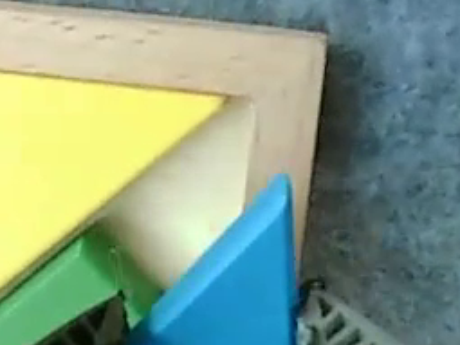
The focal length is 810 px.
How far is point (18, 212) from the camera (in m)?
0.13
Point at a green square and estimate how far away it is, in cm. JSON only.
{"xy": [91, 270], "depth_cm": 13.3}
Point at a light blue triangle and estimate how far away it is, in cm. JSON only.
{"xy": [213, 338], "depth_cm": 11.6}
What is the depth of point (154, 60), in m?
0.12
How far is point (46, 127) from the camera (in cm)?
12.6
